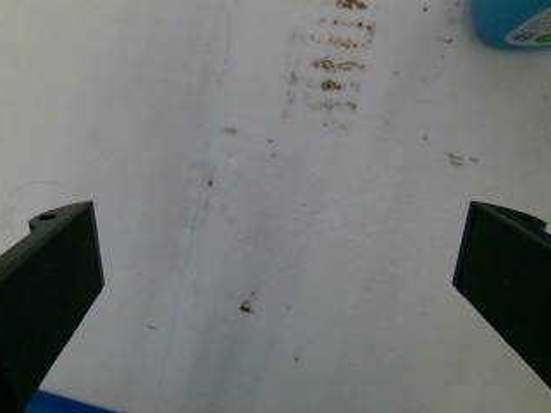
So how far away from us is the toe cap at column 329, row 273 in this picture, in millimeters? I don't see the toe cap anywhere in the frame.
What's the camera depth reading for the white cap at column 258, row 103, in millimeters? I can't tell, because I don't see any white cap.
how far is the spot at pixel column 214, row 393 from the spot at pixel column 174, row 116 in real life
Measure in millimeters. 167 mm
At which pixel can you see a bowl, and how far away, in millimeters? The camera can't see the bowl from here.
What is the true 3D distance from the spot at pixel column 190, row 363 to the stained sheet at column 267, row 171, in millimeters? 124 mm
